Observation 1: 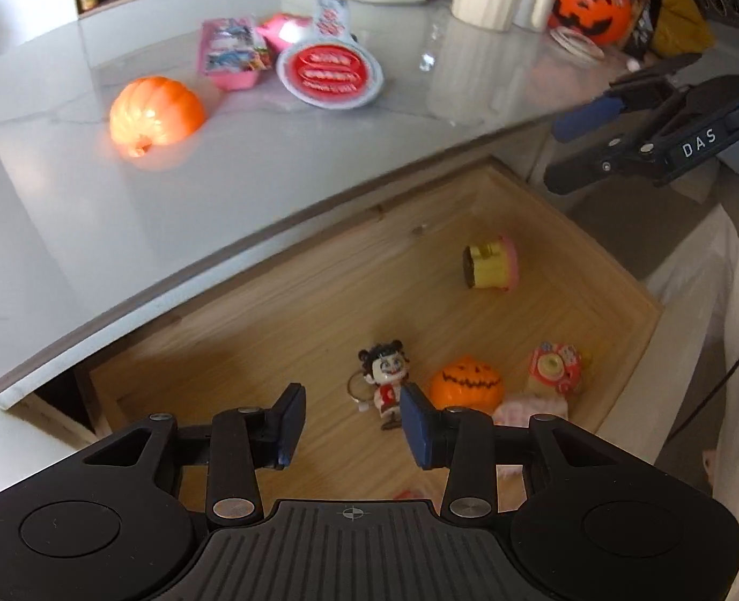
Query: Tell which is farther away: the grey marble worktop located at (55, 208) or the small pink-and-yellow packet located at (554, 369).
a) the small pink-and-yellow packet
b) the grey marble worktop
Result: a) the small pink-and-yellow packet
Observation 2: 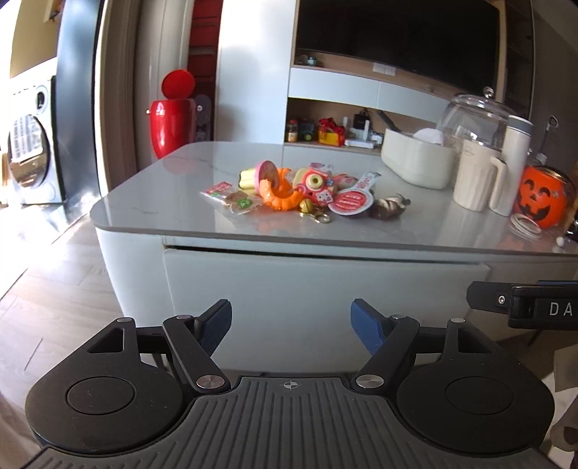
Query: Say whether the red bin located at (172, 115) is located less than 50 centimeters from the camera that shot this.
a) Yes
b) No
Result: b) No
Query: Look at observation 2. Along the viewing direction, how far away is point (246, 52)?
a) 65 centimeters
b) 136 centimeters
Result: b) 136 centimeters
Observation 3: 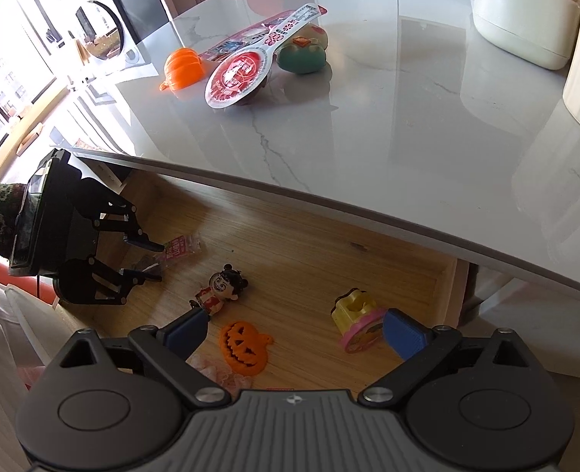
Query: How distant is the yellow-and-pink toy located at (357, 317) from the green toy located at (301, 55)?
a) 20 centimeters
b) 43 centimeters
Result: a) 20 centimeters
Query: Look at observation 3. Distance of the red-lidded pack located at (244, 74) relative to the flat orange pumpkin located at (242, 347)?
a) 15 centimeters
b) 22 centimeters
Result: b) 22 centimeters
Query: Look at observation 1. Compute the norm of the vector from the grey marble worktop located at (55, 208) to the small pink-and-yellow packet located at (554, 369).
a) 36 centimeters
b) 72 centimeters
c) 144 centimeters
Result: a) 36 centimeters
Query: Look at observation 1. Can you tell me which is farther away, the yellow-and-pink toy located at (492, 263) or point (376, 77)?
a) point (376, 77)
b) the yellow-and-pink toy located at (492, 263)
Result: b) the yellow-and-pink toy located at (492, 263)
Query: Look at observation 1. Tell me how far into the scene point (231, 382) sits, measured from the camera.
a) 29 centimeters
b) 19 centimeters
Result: a) 29 centimeters
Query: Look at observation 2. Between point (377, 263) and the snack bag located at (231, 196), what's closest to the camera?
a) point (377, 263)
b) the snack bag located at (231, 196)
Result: a) point (377, 263)
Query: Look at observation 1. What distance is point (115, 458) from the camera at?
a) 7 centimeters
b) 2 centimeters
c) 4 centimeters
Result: a) 7 centimeters
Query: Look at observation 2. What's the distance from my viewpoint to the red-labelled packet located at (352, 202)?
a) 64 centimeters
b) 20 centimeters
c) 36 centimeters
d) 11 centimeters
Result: c) 36 centimeters
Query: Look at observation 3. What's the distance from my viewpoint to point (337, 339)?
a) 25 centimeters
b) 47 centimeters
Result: a) 25 centimeters
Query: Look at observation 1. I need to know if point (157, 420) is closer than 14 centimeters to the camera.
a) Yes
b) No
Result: a) Yes
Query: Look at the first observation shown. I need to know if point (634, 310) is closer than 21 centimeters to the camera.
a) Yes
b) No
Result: b) No
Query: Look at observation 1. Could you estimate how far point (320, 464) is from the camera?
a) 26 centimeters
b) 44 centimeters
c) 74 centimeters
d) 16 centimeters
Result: a) 26 centimeters
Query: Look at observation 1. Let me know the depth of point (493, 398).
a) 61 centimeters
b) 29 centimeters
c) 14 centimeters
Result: b) 29 centimeters
